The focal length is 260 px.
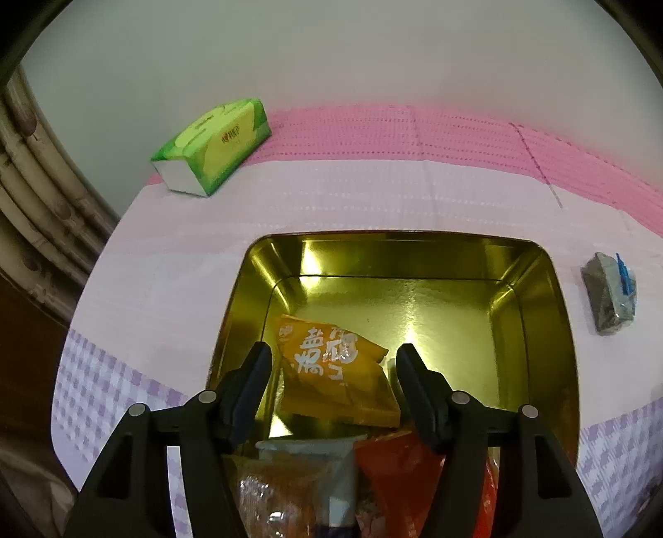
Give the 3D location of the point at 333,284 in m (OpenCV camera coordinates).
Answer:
(0.001, 0.003, 0.171)

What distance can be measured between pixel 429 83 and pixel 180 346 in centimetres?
41.7

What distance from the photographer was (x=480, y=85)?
0.231 meters

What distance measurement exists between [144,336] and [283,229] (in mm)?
157

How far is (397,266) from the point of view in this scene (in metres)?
0.154

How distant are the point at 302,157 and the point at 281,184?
49 millimetres

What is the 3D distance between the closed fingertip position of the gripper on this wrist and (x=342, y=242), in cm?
5.6

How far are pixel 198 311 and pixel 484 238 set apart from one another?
202 mm

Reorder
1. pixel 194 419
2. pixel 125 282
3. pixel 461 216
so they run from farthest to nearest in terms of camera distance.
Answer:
pixel 125 282
pixel 461 216
pixel 194 419

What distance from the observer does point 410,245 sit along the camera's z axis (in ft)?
0.437

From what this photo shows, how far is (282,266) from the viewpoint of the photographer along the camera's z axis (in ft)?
0.531

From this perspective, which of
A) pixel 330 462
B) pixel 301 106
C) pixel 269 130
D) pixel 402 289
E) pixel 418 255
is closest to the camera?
pixel 330 462

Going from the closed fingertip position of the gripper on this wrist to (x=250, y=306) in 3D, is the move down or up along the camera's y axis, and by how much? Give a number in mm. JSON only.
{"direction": "up", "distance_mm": 19}

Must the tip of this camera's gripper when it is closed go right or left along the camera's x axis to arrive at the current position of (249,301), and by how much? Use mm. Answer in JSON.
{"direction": "left", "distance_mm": 46}

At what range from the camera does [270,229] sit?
210 millimetres

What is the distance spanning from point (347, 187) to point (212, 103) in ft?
1.073

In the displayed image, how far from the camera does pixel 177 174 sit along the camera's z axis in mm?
239

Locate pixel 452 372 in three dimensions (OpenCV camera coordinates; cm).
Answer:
(7.0, 5.5, 13.1)

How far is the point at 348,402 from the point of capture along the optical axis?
0.380 ft

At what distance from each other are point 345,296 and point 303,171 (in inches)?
5.98

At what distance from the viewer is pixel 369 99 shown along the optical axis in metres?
0.303

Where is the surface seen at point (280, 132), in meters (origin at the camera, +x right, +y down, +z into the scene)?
(-0.071, -0.202, 0.305)

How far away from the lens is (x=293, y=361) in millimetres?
117

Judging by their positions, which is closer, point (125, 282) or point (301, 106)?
point (125, 282)

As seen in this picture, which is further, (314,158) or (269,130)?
(269,130)

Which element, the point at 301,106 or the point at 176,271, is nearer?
the point at 176,271

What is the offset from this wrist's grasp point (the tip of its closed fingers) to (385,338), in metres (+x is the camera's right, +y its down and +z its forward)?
(0.032, 0.001, 0.018)
